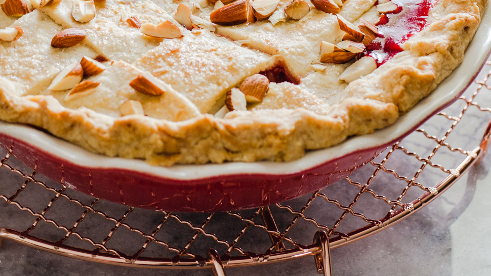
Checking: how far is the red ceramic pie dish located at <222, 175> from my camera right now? 68.5cm.
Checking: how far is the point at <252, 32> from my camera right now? 76.0cm.
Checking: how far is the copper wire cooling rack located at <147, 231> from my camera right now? 75.0cm.
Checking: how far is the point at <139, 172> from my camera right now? 68.5cm.
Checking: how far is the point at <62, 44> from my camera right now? 74.5cm.
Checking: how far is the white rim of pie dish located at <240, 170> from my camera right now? 68.7cm.
